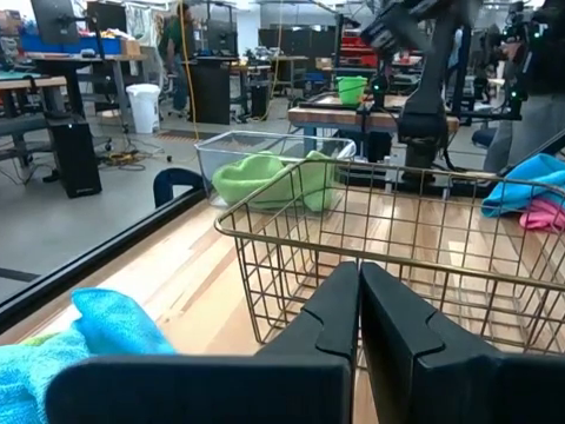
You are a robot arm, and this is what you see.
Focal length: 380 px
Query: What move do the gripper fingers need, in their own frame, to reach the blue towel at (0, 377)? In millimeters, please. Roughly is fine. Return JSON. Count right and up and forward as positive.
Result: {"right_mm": -226, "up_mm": -131, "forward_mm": 101}
